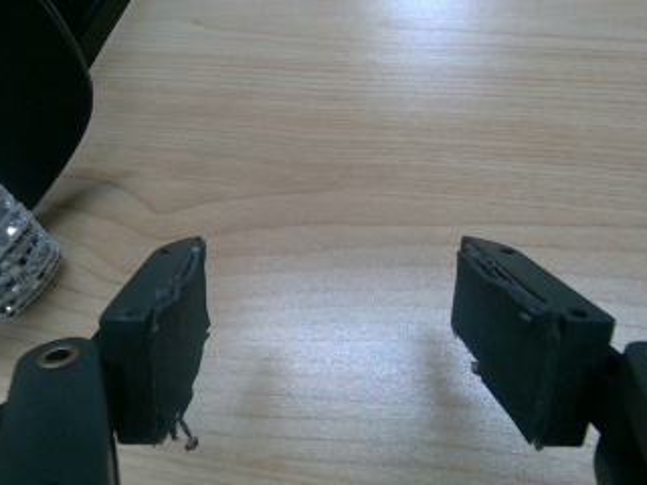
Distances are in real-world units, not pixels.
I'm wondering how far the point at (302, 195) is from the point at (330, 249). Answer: 2.5 centimeters
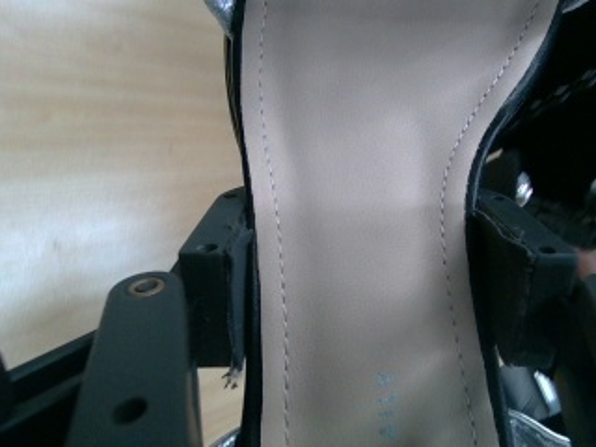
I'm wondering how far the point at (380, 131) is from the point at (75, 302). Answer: 22.9 centimeters
